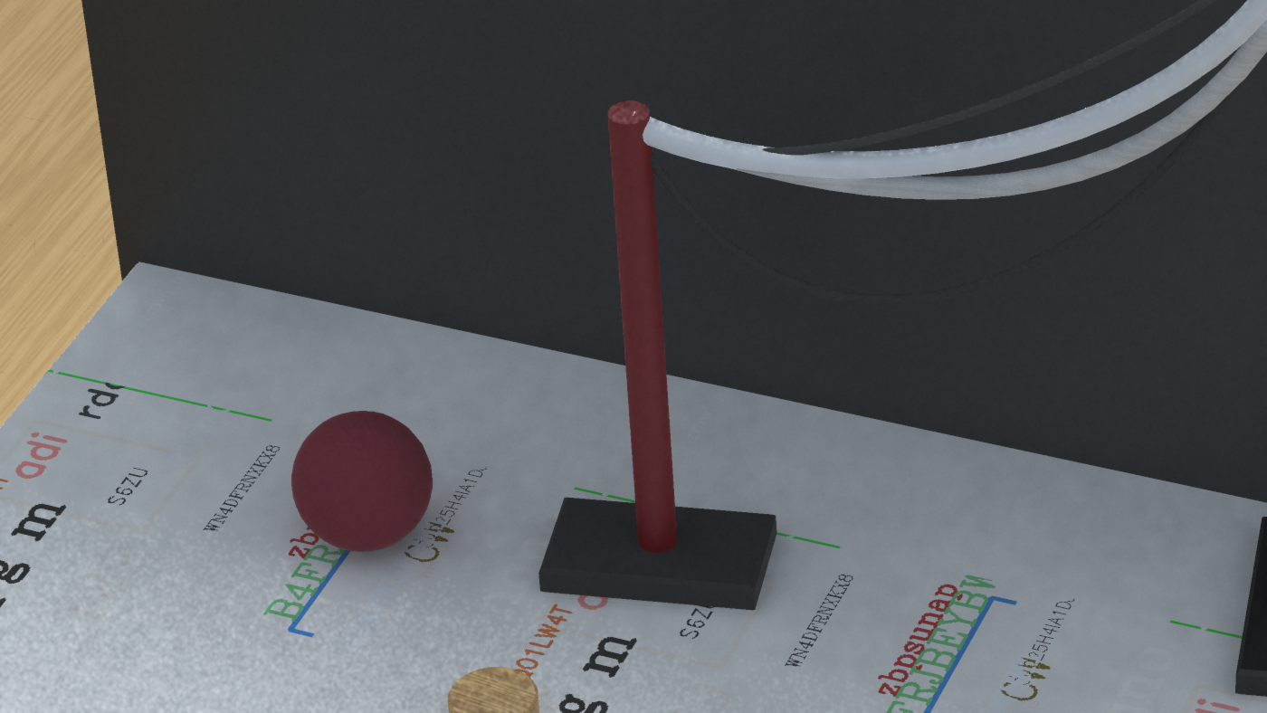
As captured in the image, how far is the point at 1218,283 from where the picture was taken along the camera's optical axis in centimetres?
233.6

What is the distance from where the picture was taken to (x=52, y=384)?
99.57 inches

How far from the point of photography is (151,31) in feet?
8.24

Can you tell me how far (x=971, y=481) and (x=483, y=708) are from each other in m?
0.29

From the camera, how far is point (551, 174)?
8.073 ft

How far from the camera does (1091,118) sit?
85.84 inches

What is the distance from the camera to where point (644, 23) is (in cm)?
238.2

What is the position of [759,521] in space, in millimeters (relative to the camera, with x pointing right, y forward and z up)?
(59, 2386, -78)

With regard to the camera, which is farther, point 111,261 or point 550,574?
point 111,261

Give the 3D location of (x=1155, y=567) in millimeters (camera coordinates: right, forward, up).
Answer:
(243, 2366, -99)

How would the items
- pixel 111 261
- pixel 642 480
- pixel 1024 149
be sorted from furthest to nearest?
pixel 111 261
pixel 642 480
pixel 1024 149

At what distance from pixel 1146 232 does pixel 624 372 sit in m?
0.30

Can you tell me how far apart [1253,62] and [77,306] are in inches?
80.16

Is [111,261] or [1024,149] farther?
[111,261]

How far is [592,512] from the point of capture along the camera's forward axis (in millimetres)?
2399

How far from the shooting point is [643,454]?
7.669 ft

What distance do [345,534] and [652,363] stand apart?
179 millimetres
